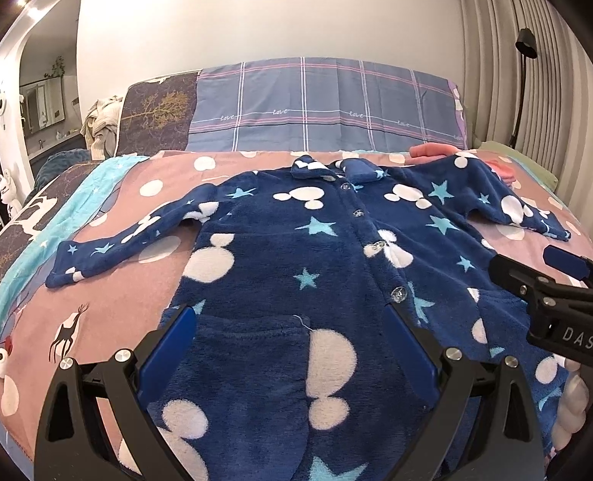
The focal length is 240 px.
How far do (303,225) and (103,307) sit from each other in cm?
29.8

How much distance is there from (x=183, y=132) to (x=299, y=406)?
1.17 metres

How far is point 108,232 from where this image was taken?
1.286ft

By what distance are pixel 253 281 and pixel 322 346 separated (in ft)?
0.31

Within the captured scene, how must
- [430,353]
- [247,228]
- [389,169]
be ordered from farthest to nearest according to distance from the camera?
[389,169] → [247,228] → [430,353]

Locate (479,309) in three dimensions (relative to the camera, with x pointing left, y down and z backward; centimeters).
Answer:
(-18.6, 7.0, -17.9)

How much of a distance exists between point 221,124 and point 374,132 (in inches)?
28.13

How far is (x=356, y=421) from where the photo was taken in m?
0.12

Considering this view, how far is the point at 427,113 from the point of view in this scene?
0.97 m

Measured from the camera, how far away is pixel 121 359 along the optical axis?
60 mm

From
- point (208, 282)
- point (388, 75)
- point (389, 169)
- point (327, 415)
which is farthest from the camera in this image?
point (388, 75)

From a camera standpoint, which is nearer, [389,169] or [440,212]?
[440,212]

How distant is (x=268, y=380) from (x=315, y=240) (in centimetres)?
17.8

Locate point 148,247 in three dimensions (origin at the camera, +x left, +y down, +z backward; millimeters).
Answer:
(221, 11, -304)

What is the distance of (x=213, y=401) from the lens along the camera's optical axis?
130 millimetres

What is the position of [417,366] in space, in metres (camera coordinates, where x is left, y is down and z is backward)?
(-0.048, 0.049, -0.074)

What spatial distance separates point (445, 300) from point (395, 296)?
57 mm

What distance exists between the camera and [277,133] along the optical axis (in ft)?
3.17

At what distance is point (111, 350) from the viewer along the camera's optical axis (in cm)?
17.6

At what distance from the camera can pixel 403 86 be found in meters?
0.96

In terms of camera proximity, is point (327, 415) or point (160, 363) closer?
point (160, 363)

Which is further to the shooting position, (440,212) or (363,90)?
(363,90)

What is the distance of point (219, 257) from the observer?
0.26 meters
